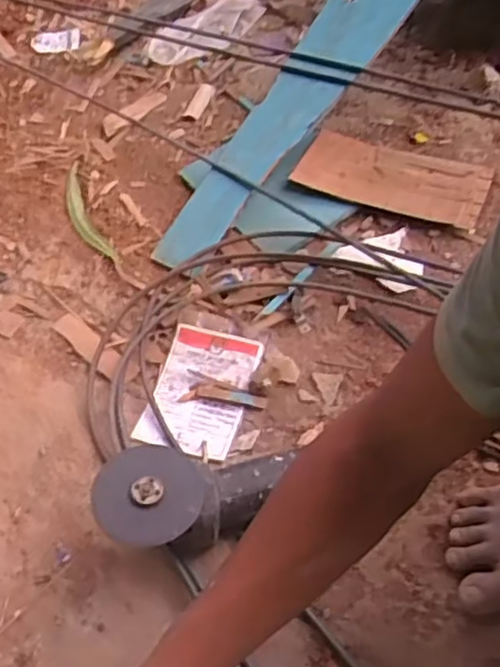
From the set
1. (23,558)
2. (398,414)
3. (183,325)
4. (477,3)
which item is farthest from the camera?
(477,3)

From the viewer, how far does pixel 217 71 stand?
1.161 meters

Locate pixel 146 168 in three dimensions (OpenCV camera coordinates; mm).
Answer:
(-159, -253, 1020)

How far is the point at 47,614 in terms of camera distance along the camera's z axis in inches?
24.72

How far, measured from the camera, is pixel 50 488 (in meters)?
0.706

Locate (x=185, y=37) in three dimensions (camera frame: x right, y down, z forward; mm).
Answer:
(-108, -492, 1116)

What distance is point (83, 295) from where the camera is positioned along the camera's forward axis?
2.911 feet

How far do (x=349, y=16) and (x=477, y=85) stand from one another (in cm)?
22.8

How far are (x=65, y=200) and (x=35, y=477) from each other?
0.451 meters

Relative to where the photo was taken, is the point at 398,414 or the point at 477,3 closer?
the point at 398,414

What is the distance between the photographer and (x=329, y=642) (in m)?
0.597

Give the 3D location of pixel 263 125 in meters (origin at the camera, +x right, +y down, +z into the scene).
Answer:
(0.018, -0.297, 0.961)

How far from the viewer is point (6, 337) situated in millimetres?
843

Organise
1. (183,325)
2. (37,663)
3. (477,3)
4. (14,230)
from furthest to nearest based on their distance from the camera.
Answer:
(477,3) > (14,230) > (183,325) > (37,663)

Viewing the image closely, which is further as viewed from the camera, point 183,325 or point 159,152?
point 159,152

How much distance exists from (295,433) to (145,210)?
0.418 m

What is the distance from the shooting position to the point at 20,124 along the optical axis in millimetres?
1106

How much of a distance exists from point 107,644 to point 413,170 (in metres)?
0.734

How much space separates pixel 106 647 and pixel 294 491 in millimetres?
297

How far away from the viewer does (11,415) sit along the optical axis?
75.6cm

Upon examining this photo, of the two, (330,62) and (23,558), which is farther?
(330,62)

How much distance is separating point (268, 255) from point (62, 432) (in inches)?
13.68

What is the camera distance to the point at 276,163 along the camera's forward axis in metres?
0.931
